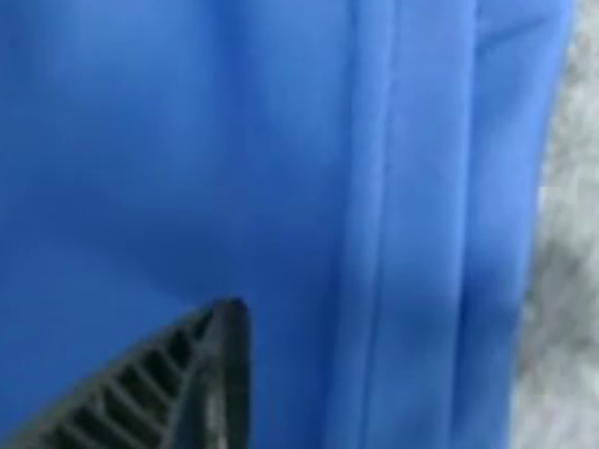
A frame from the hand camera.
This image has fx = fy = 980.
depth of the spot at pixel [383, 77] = 13.5 cm
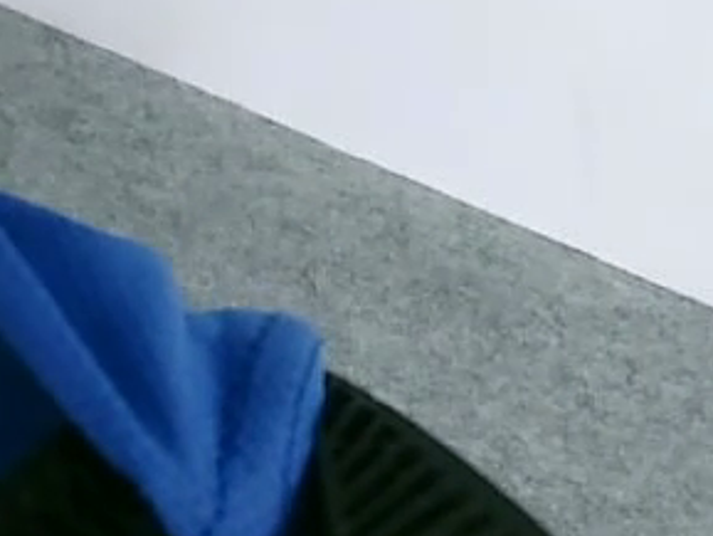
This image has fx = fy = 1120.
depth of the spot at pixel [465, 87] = 50.9 cm
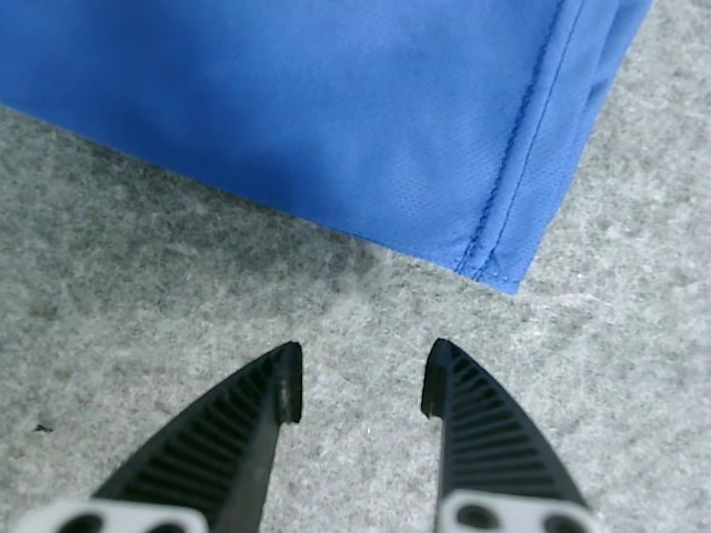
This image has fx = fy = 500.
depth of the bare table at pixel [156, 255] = 15.4 cm
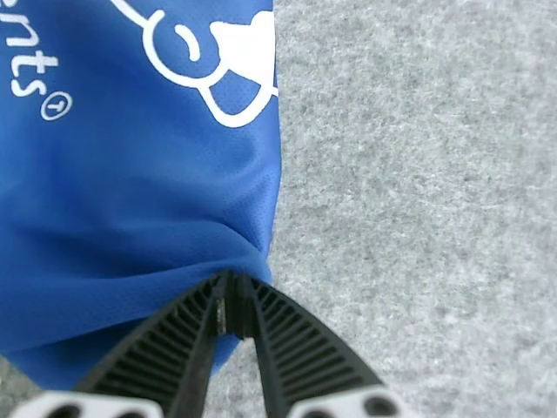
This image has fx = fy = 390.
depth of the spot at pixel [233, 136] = 13.2 cm
